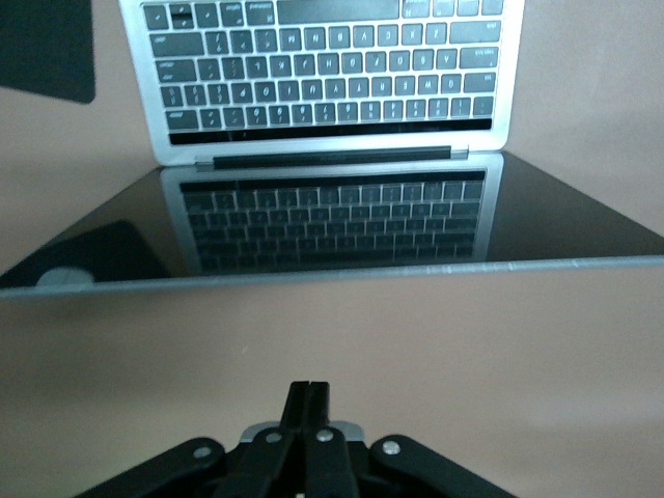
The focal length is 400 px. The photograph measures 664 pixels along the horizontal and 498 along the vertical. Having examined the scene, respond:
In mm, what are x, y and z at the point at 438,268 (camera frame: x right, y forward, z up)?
(45, 178, -7)

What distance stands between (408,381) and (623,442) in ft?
1.00

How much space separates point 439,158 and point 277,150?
0.14 m

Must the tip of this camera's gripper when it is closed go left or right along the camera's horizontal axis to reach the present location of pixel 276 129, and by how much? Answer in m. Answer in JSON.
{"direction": "left", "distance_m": 0.039}

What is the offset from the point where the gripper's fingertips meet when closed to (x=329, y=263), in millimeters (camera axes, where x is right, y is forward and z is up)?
(8, 29, 58)

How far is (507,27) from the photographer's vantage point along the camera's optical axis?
0.31 meters

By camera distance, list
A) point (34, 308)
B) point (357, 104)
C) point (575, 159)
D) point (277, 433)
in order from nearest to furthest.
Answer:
point (277, 433) < point (357, 104) < point (575, 159) < point (34, 308)

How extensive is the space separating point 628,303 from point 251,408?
429mm

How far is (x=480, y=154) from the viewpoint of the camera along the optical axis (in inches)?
13.81

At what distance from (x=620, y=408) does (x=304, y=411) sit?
1.694 feet

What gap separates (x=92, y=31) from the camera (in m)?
0.31

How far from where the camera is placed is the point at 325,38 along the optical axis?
0.31 metres

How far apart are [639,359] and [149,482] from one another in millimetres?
534

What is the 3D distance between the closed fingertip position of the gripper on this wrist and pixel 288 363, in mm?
284

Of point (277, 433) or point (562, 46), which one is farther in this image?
point (562, 46)

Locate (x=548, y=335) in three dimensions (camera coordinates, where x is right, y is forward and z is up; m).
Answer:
(0.233, 0.437, -0.090)

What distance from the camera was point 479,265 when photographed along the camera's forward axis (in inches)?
6.99

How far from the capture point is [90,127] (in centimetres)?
33.4

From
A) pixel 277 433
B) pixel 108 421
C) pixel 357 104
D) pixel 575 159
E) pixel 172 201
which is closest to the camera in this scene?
pixel 277 433

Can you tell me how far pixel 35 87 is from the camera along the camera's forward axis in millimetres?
320

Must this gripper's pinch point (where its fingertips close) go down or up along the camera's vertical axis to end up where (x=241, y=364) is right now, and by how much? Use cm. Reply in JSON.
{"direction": "down", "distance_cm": 5.9}

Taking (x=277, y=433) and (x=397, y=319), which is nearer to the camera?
(x=277, y=433)

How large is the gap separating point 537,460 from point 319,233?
0.49 m

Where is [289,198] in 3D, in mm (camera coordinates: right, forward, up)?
(-31, 272, 37)

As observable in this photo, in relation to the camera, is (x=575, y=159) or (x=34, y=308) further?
(x=34, y=308)

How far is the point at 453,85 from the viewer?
32.8cm

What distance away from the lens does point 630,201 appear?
1.239ft
